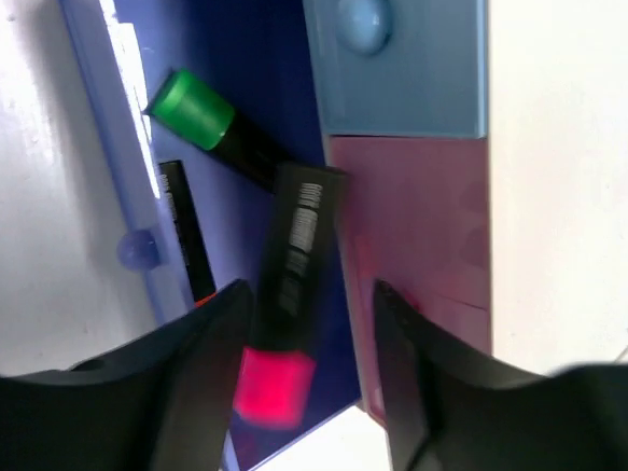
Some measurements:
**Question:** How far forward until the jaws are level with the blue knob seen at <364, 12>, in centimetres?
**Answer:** 5.6 cm

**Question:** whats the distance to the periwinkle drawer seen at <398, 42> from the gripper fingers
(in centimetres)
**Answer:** 8.6 cm

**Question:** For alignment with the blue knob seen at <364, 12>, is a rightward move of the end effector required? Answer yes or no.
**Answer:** yes

